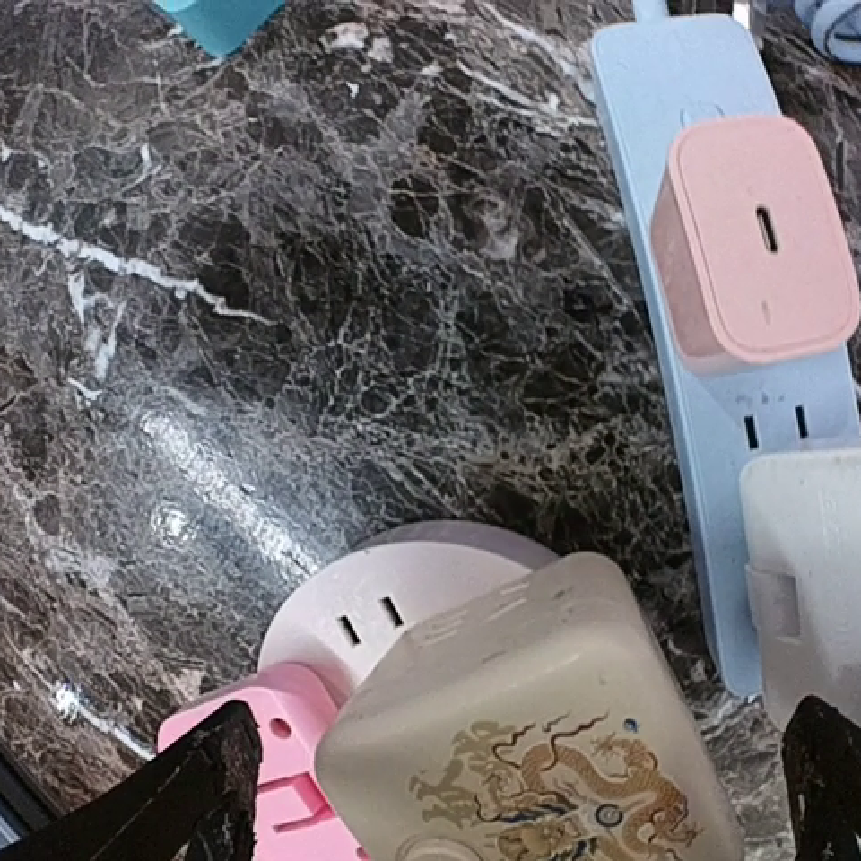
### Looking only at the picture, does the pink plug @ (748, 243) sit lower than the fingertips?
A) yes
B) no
B)

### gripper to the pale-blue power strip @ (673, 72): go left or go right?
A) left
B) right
B)

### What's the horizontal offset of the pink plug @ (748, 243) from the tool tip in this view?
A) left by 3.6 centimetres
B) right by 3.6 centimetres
B)

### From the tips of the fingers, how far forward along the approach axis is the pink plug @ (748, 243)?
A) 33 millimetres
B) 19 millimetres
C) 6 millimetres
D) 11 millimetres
A)

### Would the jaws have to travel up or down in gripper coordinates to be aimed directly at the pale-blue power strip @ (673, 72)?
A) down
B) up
B)

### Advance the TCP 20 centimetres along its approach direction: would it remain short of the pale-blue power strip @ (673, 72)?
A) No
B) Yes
A)

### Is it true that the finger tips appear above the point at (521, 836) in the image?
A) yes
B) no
A)

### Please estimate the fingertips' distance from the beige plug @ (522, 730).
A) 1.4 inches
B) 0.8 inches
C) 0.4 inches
B)

